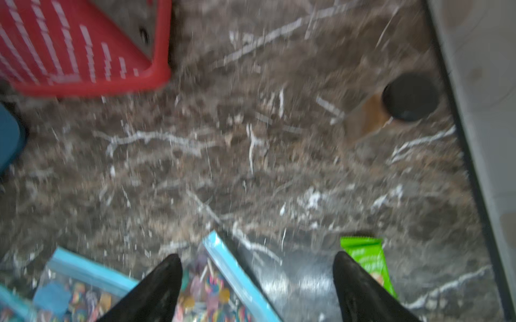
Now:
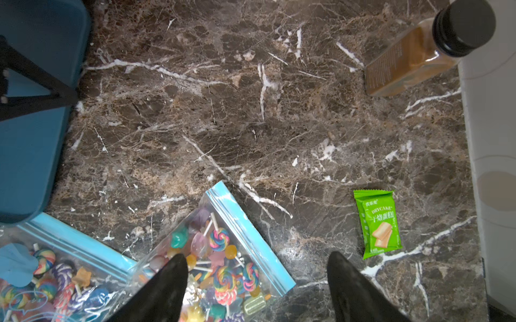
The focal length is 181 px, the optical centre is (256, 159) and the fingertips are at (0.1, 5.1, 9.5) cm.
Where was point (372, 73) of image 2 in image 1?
[350, 124]
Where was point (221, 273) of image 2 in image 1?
[216, 316]
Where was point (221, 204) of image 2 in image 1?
[215, 251]
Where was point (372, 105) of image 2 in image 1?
[355, 152]
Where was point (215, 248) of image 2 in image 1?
[210, 291]
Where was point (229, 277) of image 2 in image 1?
[223, 320]
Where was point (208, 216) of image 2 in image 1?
[205, 262]
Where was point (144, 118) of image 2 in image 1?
[157, 177]
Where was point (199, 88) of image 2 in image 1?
[198, 149]
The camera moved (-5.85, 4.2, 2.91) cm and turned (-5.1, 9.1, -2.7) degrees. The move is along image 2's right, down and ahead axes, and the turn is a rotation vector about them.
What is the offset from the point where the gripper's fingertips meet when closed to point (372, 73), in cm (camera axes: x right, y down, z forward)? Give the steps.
Match in image 1: (350, 124)
Lens distortion: small
With the camera's turn undone = (350, 124) rotated by (5.1, -9.1, 2.7) degrees = (319, 114)
Disparity in x = 319 - 372 = -53 px
Pixels from centre = 319 - 256 = 63 px
Depth = (focal length · move right - pixels from centre · move ahead) / disparity = (181 · (-5.85) - 63 · 2.91) / (-53) = (-1058.85 - 183.33) / (-53) = -1242.18 / (-53) = 23.4 cm
Right of the camera ≈ 15.0 cm
Down from the camera ≈ -10.5 cm
Offset = (right, down, depth) - fingertips = (15.0, -10.5, 23.4) - (0.1, 5.1, 9.5) = (14.9, -15.6, 13.9) cm
If I closed now, would that point be between the fingertips? no
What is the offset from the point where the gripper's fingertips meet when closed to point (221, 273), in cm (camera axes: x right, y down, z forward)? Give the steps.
Match in image 1: (216, 316)
Lens distortion: small
With the camera's turn undone = (216, 316) rotated by (5.1, -9.1, 2.7) degrees = (181, 294)
Disparity in x = 181 - 221 = -40 px
Pixels from centre = 181 - 256 = -75 px
Depth = (focal length · move right - pixels from centre · move ahead) / disparity = (181 · (-5.85) - (-75) · 2.91) / (-40) = (-1058.85 - (-218.25)) / (-40) = -840.6 / (-40) = 21.0 cm
Right of the camera ≈ -4.1 cm
Down from the camera ≈ 12.3 cm
Offset = (right, down, depth) - fingertips = (-4.1, 12.3, 21.0) - (0.1, 5.1, 9.5) = (-4.2, 7.2, 11.5) cm
If I closed now, would that point be between the fingertips? no
